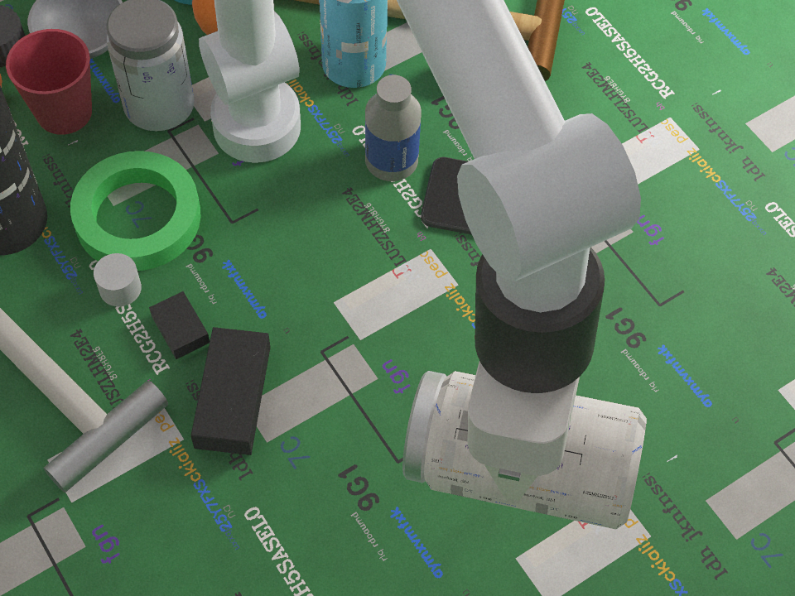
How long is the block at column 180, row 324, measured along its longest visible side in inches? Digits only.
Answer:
2.0
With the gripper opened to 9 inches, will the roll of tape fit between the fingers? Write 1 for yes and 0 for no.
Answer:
1
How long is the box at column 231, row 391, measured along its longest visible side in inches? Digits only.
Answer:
4.1
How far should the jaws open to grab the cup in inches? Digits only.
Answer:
2.8
